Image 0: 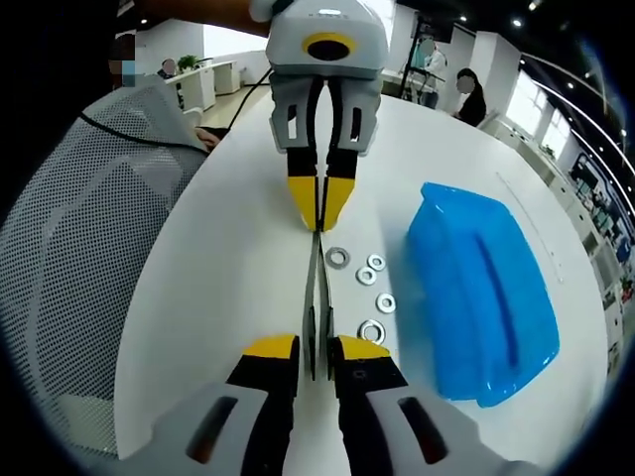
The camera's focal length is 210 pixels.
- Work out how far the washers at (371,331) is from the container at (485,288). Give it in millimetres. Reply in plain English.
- Straight-line distance, the washers at (371,331) to the container at (485,288): 128 mm.
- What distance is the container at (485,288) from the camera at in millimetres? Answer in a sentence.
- As far as I can tell, the container at (485,288) is 152 mm from the camera.
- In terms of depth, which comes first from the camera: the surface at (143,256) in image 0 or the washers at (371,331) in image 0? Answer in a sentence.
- Of the surface at (143,256) in image 0 and the washers at (371,331) in image 0, the one in front from the camera's view is the washers at (371,331) in image 0.
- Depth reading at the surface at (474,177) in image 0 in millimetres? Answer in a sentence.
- In camera coordinates, the surface at (474,177) in image 0 has a depth of 294 mm.
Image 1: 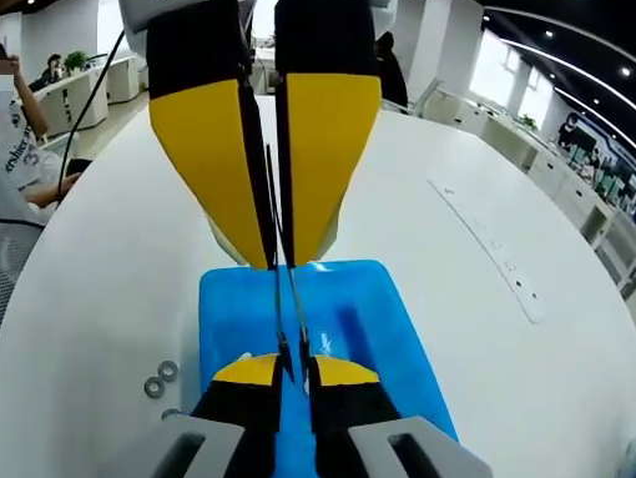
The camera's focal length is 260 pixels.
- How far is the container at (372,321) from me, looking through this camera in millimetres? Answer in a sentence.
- In this image, the depth of the container at (372,321) is roughly 179 mm.
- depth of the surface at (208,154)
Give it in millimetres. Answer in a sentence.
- The surface at (208,154) appears at a camera distance of 51 mm.
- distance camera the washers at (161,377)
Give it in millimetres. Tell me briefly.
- The washers at (161,377) sit 136 mm from the camera.
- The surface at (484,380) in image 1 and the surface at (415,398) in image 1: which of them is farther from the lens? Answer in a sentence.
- Of the surface at (484,380) in image 1 and the surface at (415,398) in image 1, the one with the larger depth is the surface at (484,380) in image 1.
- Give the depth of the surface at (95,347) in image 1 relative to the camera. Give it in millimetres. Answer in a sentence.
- The camera is separated from the surface at (95,347) in image 1 by 131 mm.
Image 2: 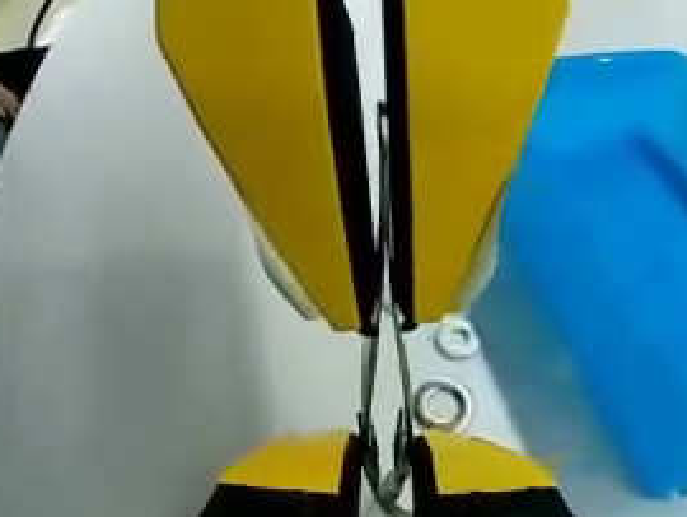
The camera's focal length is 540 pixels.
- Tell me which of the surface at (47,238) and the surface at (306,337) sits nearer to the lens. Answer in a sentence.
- Comparing the surface at (47,238) and the surface at (306,337), the smaller distance from the camera belongs to the surface at (306,337).
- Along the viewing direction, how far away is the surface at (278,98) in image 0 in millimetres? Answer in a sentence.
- The distance between the camera and the surface at (278,98) in image 0 comes out to 126 mm.
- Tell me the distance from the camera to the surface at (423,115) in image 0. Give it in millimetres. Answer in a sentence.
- The range from the camera to the surface at (423,115) in image 0 is 502 mm.
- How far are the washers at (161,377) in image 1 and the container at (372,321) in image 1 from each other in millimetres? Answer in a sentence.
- The segment joining the washers at (161,377) in image 1 and the container at (372,321) in image 1 has a length of 152 mm.
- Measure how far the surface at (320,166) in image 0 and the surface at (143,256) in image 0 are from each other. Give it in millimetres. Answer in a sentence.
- Between the surface at (320,166) in image 0 and the surface at (143,256) in image 0, the distance is 236 mm.
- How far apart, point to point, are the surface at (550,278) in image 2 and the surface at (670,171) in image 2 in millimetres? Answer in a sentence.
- The Euclidean distance from the surface at (550,278) in image 2 to the surface at (670,171) in image 2 measures 109 mm.
